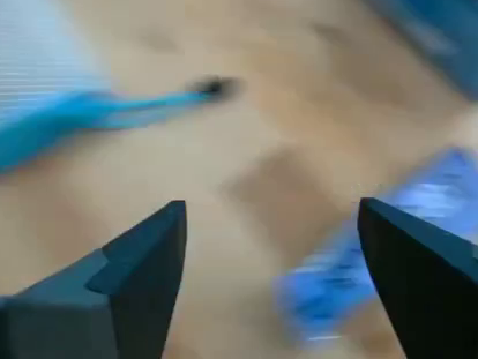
Quick one: lateral offset from the jaws to the blue packet at column 328, row 286 (cm)? Digits only. Positive means right.
3

Find the gripper-frame vertical offset from the pointing axis to the blue packet at column 328, row 286. In cm, please. Digits only. Positive means up.
-6

How far is the blue packet at column 328, row 286 beyond where the jaws currently end, along the gripper axis (cm)? Digits only.
4

